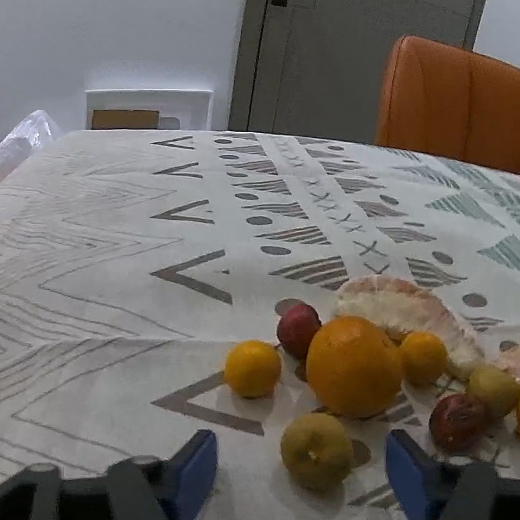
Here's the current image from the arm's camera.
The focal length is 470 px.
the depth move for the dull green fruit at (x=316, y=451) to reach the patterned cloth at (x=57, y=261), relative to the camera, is farther
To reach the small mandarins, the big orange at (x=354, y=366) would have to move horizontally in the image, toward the left.
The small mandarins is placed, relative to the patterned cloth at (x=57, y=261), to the right in this shot.
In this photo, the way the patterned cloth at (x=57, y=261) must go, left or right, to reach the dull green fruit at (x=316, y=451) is right.
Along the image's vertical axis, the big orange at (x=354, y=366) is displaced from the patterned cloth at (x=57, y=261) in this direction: down.
